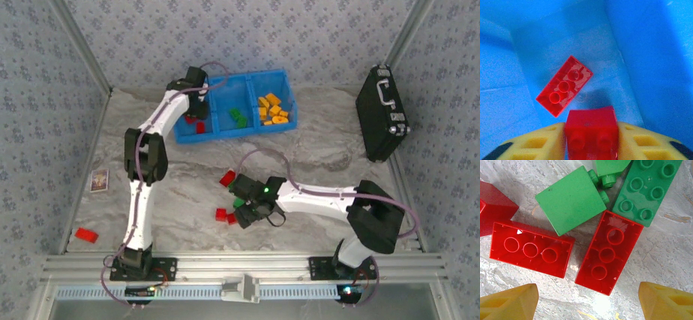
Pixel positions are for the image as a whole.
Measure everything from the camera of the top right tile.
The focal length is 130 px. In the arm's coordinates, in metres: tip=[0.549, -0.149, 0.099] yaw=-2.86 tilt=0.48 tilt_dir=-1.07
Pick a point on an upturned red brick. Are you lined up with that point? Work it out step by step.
Upturned red brick: at (565, 86)
Where the gripper would land: (590, 129)
Gap right in the image ≈ -0.031 m
Gap up in the image ≈ 0.030 m
Image right, in the arm's axes = (cos(yaw), sin(yaw)) = (cos(-2.86), sin(-2.86)) = (-0.961, -0.278)
Image up, in the arm's axes = (-sin(yaw), cos(yaw)) = (0.278, -0.961)
Move = gap right * image right + gap up * image up = -0.031 * (-0.961, -0.278) + 0.030 * (0.278, -0.961) = (0.038, -0.020) m
Target = tip + move = (0.549, -0.149) + (0.038, -0.020) = (0.587, -0.169) m
Distance to move = sqrt(0.038^2 + (-0.020)^2) = 0.043 m
Lined up (within 0.02 m)? 0.043 >= 0.02, so no
